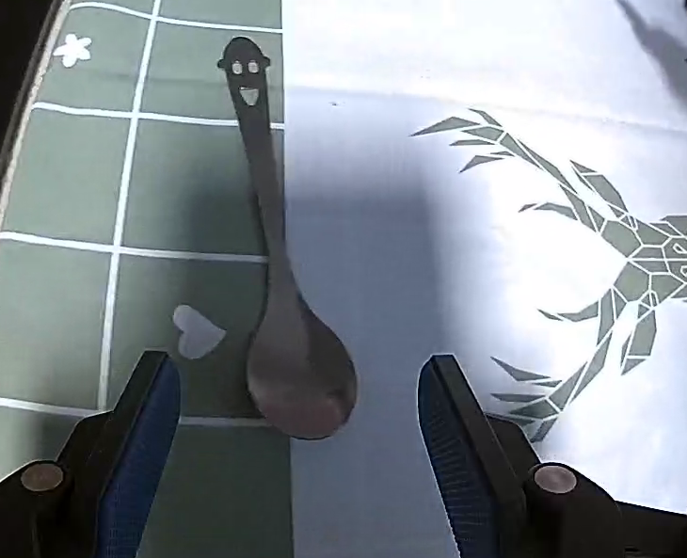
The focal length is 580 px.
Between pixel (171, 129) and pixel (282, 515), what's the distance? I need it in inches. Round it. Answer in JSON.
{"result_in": 5}
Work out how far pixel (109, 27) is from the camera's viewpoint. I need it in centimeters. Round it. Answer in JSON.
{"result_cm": 18}
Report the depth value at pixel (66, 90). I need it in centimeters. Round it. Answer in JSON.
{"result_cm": 17}
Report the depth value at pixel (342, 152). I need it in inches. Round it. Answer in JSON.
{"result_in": 7}
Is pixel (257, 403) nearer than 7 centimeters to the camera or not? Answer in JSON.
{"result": false}
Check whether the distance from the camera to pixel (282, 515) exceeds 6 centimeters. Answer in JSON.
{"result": true}
